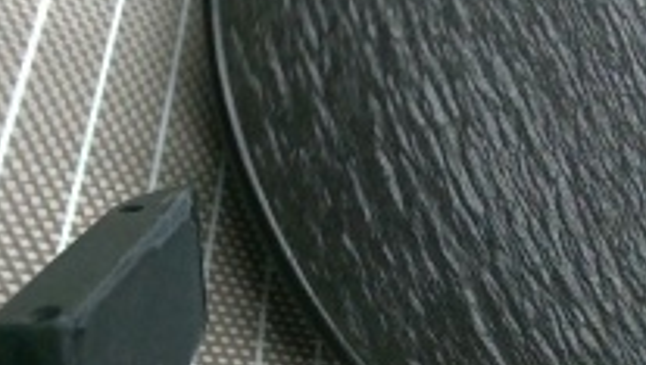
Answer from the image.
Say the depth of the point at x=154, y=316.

0.077 m

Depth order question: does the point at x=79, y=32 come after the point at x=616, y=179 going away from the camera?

no

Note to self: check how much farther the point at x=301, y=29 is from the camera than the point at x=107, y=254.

0.068 m

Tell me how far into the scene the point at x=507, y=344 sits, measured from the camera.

0.143 m

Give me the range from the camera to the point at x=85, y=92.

0.130 m

